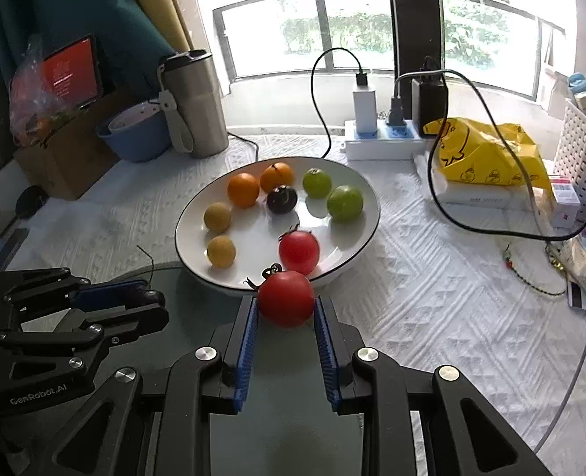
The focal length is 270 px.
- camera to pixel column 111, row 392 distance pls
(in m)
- 0.054 m.
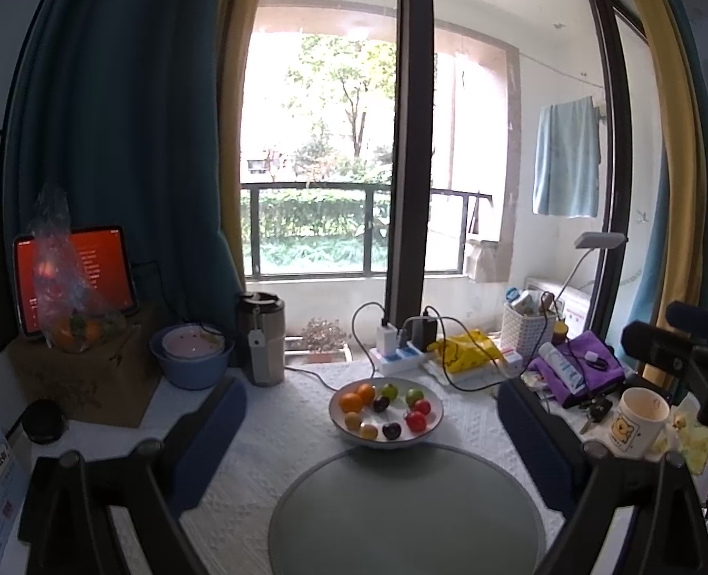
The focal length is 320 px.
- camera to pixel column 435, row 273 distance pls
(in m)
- 2.391 m.
